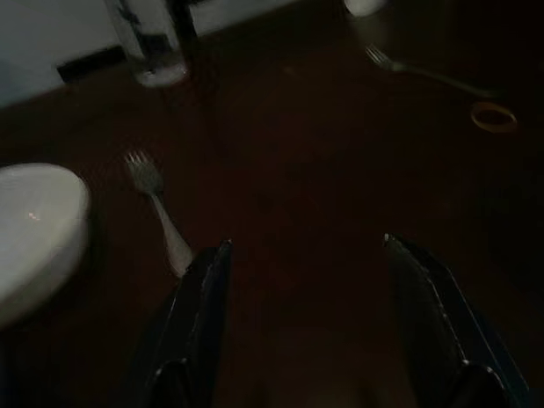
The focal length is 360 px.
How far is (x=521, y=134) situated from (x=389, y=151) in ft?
0.35

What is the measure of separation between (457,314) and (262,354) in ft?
0.48

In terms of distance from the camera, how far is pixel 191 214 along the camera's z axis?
0.29 meters

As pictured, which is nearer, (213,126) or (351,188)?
(351,188)

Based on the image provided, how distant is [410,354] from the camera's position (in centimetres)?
8.4

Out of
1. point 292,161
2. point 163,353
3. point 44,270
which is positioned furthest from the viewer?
point 292,161

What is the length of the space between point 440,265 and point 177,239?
21.7cm

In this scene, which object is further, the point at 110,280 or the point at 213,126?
the point at 213,126

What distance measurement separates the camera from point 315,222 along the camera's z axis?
261 mm

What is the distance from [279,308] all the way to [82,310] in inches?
5.25

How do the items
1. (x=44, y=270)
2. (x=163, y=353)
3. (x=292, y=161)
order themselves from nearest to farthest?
1. (x=163, y=353)
2. (x=44, y=270)
3. (x=292, y=161)

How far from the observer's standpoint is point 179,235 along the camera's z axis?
27.3 cm

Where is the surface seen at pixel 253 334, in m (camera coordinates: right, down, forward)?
(-0.011, 0.076, 0.207)

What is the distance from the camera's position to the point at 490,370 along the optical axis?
0.06 metres

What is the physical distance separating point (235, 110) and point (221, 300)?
337mm

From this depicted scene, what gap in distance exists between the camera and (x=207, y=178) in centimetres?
31.8

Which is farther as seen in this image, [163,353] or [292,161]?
[292,161]

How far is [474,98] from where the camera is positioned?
334 mm

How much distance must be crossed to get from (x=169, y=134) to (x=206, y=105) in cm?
6.3

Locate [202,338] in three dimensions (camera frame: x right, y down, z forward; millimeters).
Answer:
(-14, 28, 74)

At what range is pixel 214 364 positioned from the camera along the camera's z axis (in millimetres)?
81

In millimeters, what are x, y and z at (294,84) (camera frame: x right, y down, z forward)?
(27, -140, 417)

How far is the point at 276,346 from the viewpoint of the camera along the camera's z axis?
20.0 cm
